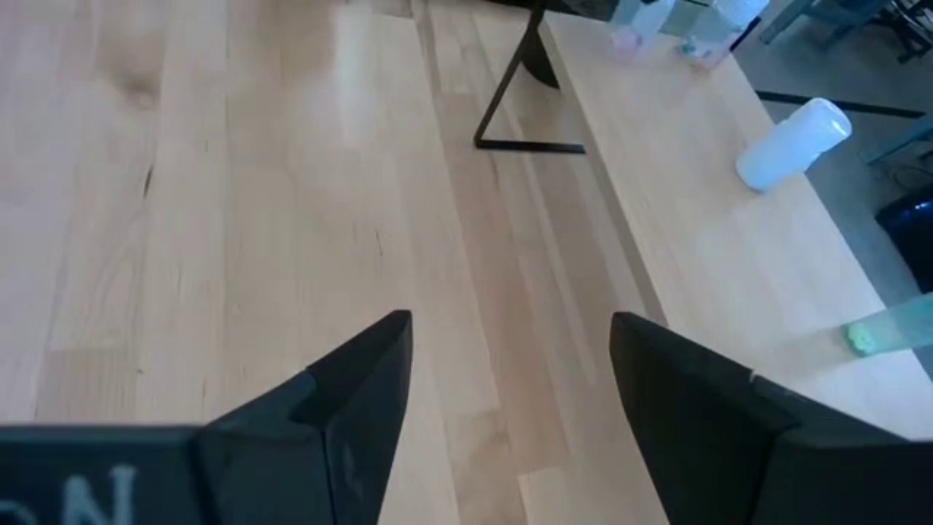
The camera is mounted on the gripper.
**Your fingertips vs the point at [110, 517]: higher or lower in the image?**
The fingertips are higher in the image.

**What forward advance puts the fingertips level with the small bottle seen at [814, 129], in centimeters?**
20.9 centimeters from the fingertips.

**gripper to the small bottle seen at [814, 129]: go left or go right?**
Looks like right.

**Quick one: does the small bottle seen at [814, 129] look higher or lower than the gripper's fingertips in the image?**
The small bottle seen at [814, 129] is higher in the image.

